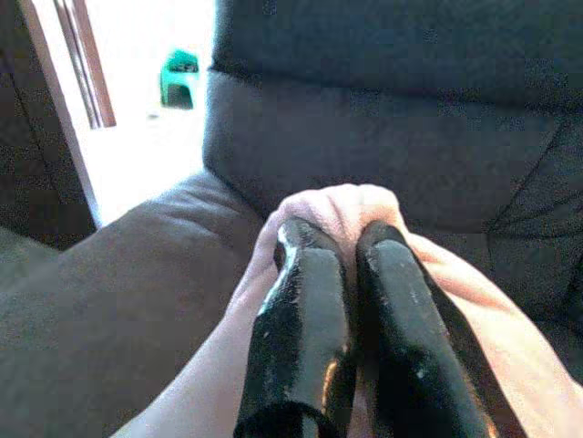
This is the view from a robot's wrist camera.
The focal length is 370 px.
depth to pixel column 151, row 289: 43.9 centimetres.
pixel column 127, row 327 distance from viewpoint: 39.4 centimetres.
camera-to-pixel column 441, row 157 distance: 55.0 centimetres.
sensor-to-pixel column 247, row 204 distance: 63.9 centimetres.
